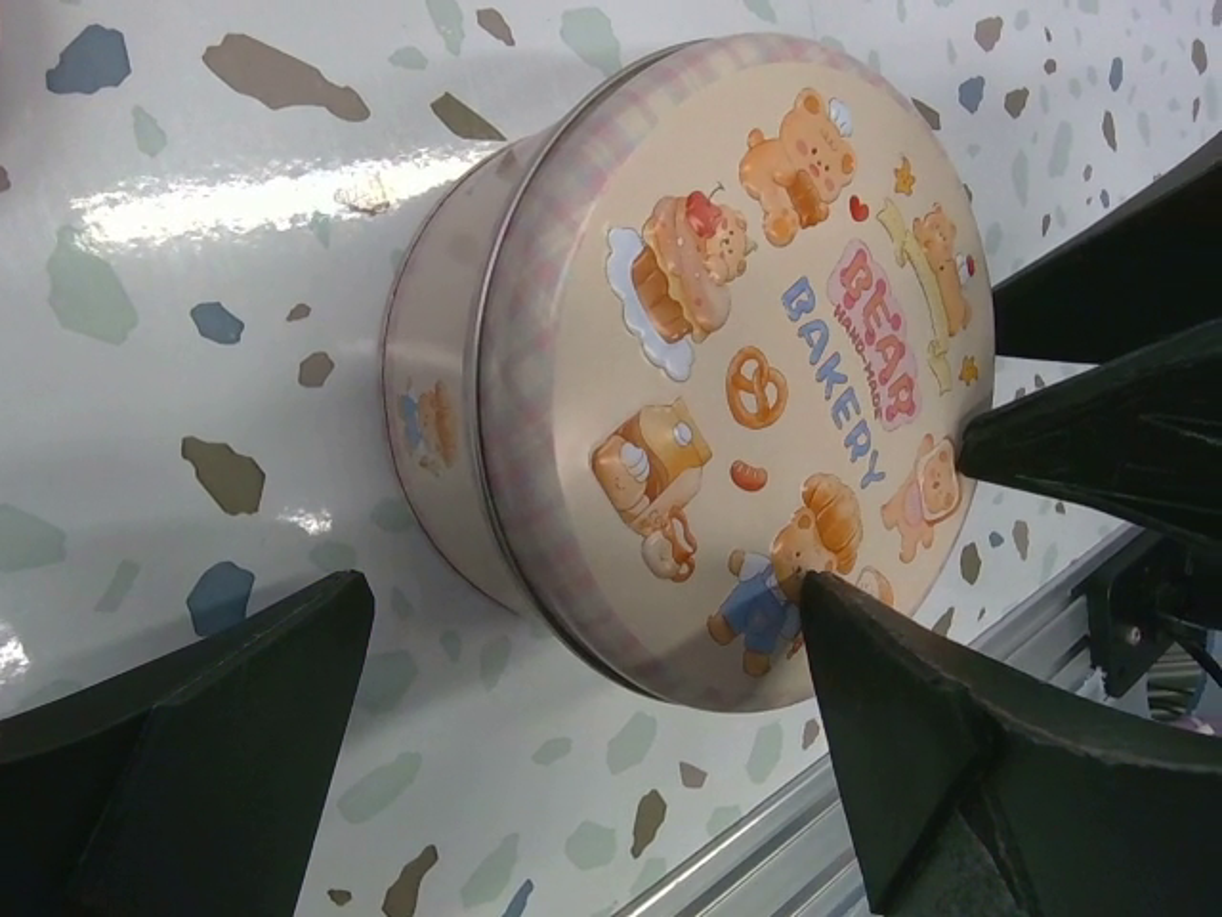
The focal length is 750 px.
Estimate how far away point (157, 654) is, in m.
0.148
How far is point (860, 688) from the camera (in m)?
0.113
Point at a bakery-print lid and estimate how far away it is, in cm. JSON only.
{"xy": [736, 344], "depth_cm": 13.1}
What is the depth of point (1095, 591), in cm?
37.0
